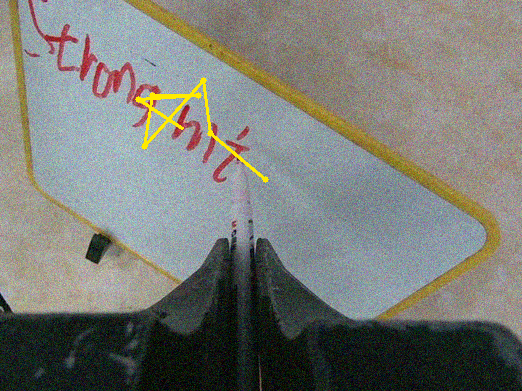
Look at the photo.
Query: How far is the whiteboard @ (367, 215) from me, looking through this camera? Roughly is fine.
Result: ~20 centimetres
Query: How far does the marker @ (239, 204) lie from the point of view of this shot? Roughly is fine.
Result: ~16 centimetres
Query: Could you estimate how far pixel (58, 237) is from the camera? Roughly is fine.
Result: ~34 centimetres
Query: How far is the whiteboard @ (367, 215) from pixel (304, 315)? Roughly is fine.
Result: ~14 centimetres
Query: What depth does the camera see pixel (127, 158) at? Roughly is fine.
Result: ~24 centimetres
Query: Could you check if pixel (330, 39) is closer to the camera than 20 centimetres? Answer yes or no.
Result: no
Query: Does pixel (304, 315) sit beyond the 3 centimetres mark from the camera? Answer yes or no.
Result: yes
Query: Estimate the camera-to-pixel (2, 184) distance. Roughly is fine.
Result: ~34 centimetres
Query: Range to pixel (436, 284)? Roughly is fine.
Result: ~21 centimetres
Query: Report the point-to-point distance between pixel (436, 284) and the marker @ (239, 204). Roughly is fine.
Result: ~13 centimetres
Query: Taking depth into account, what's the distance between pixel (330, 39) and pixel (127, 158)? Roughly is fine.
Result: ~24 centimetres
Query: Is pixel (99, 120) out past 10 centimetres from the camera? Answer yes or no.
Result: yes
